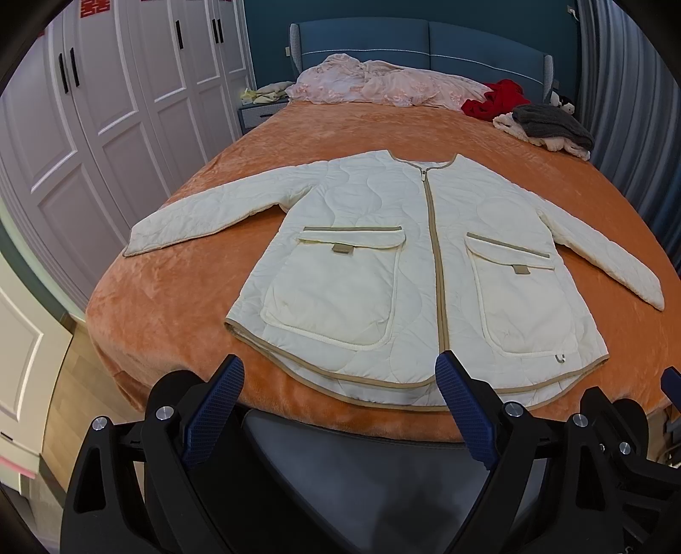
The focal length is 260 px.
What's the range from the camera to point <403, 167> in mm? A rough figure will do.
552 mm

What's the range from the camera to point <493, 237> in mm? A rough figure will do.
384 mm

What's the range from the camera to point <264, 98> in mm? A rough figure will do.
1532 mm

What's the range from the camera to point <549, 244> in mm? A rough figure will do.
365 mm

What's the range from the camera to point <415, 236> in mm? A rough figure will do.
398 mm

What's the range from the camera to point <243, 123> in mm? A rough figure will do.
1692 mm

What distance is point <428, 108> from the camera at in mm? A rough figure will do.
1115 mm

